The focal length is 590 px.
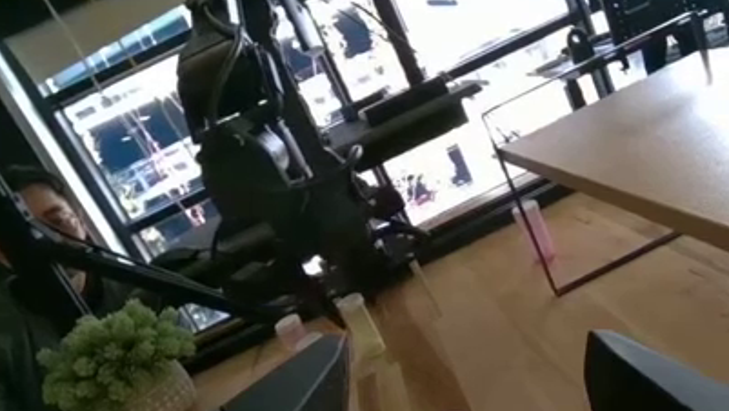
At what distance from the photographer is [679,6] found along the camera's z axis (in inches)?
90.88

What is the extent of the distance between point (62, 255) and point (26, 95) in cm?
288.7

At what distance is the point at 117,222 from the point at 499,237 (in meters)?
3.116

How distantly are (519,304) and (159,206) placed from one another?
321.1cm

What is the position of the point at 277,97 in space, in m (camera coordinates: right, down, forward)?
(-0.074, -0.092, 0.532)

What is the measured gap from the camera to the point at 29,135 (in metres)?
2.987

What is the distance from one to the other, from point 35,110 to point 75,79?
253mm

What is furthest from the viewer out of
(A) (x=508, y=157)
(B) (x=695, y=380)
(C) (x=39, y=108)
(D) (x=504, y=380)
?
(C) (x=39, y=108)

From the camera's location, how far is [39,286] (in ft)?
2.423

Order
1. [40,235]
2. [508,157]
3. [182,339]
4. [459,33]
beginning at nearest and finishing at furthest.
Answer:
[508,157], [182,339], [40,235], [459,33]

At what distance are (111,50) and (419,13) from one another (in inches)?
66.39

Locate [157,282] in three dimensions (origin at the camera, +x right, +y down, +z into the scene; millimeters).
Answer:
(-255, 98, 755)

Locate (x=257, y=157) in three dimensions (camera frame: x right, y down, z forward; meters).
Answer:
(-0.085, -0.038, 0.496)

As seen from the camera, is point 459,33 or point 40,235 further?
point 459,33

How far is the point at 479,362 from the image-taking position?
476mm

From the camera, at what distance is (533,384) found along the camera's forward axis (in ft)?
1.353

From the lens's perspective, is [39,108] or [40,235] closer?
[40,235]

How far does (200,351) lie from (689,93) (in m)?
0.649

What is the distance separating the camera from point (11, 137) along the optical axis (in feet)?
9.508

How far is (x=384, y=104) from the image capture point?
1207mm

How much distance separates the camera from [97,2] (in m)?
3.199

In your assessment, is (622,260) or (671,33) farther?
(671,33)

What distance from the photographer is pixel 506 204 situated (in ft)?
2.560
